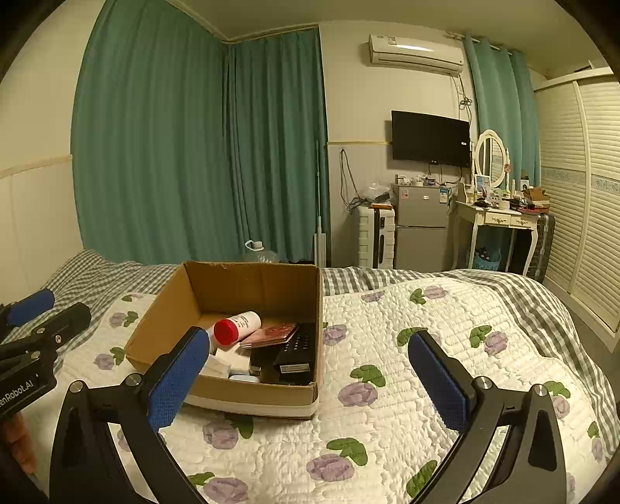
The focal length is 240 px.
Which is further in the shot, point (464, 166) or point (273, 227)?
point (273, 227)

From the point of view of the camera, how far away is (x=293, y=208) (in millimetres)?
2177

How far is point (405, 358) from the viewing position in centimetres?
28.9

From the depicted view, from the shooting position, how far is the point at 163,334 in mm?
276

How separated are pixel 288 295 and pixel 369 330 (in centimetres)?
13.9

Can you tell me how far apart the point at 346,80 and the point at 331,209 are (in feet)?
4.01

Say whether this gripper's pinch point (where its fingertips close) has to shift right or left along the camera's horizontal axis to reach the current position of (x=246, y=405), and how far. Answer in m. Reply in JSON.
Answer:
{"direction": "left", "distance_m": 0.068}

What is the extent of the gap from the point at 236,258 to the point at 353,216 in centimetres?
120.1

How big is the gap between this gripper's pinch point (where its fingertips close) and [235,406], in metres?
0.17

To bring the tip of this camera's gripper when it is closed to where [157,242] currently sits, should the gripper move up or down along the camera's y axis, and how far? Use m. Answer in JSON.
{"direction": "up", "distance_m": 0.143}

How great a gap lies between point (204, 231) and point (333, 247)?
1.15 metres

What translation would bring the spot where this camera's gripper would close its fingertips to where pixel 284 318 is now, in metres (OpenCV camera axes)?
(-0.042, 0.059, 0.258)

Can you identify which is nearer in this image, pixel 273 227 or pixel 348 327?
pixel 348 327

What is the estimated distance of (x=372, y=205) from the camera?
1.62 m

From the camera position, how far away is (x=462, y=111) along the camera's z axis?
1.53m

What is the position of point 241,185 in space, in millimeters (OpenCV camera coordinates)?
(-647, -714, 2156)

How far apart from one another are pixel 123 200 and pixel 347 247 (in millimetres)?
1824

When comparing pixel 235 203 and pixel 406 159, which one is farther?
pixel 235 203

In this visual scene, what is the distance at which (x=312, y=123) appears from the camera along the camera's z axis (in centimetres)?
189.9

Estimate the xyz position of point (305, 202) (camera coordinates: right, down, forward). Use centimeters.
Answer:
(-3.3, -53.7, 216.7)

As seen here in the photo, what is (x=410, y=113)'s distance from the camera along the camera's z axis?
63.06 inches

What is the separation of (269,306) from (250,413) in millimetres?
185

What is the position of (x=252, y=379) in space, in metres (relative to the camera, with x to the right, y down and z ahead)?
(-0.074, 0.153, 0.275)

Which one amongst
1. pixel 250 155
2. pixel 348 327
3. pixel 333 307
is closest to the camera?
pixel 348 327

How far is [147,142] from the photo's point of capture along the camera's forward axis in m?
1.04

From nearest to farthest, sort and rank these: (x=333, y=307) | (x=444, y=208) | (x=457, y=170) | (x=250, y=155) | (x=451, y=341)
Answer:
(x=451, y=341) → (x=333, y=307) → (x=444, y=208) → (x=457, y=170) → (x=250, y=155)

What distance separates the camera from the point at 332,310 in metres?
0.41
